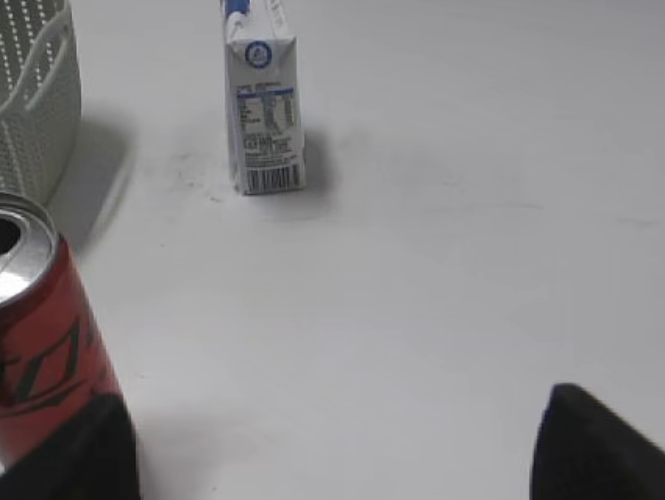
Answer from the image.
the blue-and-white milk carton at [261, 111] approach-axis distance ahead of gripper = 34 cm.
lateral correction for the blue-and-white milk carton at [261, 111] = Left.
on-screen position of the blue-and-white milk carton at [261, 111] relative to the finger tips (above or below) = Above.
